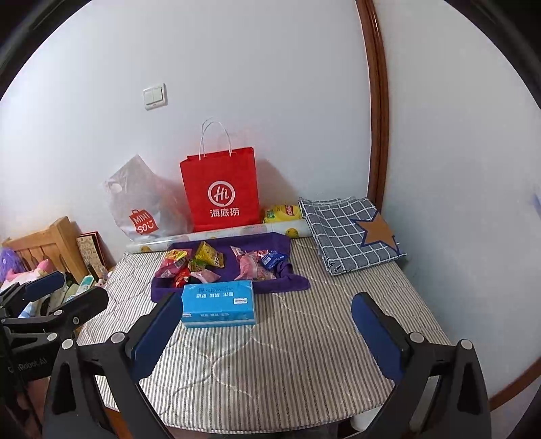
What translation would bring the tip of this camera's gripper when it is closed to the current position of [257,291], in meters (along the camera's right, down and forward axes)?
(-0.025, 0.099, 0.350)

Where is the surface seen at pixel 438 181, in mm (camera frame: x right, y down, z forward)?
(474, -147, 417)

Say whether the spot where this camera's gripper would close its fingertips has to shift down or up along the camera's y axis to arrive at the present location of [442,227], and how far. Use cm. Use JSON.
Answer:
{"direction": "up", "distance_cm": 5.8}

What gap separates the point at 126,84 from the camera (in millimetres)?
482

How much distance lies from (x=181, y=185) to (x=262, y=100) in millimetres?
423

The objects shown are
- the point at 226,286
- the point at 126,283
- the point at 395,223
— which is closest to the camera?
the point at 226,286

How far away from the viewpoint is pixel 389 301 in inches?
16.49

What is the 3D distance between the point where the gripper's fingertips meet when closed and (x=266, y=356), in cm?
28.5

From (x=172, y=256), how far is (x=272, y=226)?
0.315 m

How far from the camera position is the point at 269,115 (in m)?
0.624

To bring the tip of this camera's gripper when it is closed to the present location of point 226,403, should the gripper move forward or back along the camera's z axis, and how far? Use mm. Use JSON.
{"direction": "forward", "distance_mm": 130}

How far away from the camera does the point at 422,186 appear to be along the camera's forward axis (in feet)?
1.616

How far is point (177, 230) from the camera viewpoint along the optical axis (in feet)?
2.172

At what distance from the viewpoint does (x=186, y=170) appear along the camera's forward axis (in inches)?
22.53

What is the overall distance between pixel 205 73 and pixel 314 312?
78.3 cm

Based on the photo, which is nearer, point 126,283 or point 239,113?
point 126,283

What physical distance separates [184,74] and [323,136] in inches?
21.41

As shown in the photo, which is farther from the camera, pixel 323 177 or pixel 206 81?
pixel 323 177

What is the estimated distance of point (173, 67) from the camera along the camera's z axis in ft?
1.597

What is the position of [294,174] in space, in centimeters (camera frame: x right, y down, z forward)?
(9.9, -22.0, 73.9)

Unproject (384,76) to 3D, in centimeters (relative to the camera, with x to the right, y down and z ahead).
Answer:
(42.1, -56.7, 49.2)

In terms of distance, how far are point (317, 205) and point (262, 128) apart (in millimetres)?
328

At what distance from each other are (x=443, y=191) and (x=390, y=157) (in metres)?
0.292

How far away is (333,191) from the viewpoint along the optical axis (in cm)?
78.5

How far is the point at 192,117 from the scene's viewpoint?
0.597 m

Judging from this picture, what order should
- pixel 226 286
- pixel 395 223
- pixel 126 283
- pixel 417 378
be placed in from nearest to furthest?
pixel 417 378 → pixel 226 286 → pixel 126 283 → pixel 395 223

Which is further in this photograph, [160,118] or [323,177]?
[323,177]
